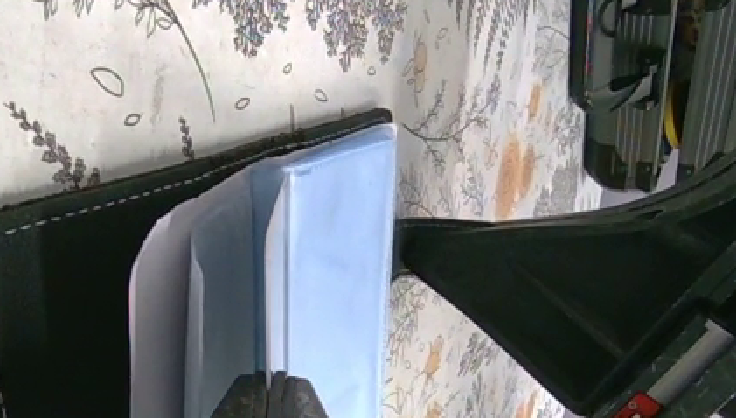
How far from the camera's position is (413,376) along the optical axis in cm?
31.4

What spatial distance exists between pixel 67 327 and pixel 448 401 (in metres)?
0.270

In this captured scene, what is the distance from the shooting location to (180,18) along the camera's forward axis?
0.492ft

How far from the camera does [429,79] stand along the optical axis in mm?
283

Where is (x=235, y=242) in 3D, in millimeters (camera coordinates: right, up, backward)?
(-29, -7, -163)

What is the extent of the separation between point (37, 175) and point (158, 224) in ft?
0.089

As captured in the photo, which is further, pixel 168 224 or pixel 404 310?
pixel 404 310

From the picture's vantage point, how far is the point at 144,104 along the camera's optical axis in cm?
14.2

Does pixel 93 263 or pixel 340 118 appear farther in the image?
pixel 340 118

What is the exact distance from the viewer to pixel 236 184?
164mm

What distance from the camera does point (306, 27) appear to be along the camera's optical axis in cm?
19.6

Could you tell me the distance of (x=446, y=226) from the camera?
0.270m

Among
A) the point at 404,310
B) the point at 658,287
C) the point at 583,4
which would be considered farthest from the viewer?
the point at 583,4

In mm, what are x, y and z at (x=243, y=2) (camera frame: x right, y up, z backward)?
(-28, 45, -169)

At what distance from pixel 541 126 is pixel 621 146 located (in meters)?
0.161

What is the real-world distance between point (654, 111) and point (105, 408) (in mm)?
506

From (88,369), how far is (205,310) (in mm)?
30

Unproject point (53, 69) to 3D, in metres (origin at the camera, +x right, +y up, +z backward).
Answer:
(-0.052, 0.023, -0.121)

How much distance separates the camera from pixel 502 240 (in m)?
0.259

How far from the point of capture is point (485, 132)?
1.168 ft

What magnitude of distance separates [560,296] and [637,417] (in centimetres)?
4.5

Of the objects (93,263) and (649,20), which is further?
(649,20)

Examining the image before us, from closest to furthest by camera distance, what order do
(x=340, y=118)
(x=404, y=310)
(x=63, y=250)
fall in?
(x=63, y=250) < (x=340, y=118) < (x=404, y=310)
